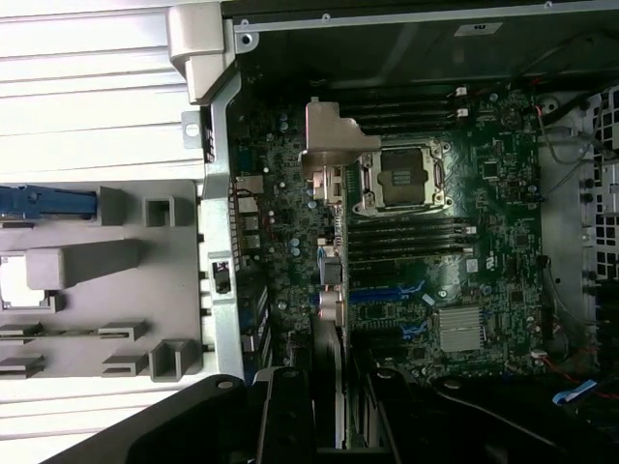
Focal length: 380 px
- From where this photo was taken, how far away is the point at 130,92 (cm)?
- 39 centimeters
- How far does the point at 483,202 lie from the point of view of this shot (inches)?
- 15 inches
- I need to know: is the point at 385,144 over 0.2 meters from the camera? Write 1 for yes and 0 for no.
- 1
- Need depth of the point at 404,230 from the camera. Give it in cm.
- 38 centimeters
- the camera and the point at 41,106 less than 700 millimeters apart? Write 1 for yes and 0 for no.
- 1
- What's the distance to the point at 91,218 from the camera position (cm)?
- 36 centimeters
